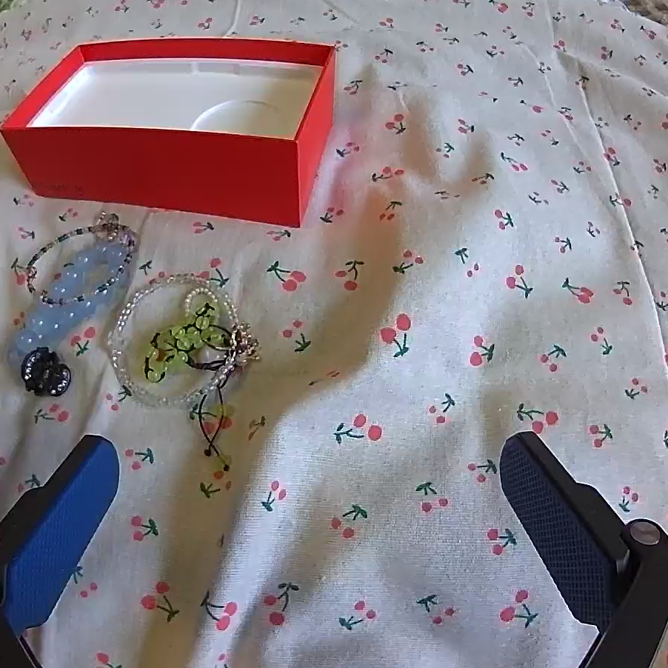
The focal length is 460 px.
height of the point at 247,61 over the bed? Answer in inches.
1.7

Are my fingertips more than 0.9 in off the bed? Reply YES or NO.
YES

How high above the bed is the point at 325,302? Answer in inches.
0.0

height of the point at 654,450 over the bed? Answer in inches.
0.0

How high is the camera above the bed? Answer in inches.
7.0

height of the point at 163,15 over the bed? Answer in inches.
0.8

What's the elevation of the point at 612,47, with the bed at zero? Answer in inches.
1.0

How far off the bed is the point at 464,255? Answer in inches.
0.6

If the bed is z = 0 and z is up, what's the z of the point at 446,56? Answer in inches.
0.6

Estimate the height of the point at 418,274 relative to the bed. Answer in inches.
0.7

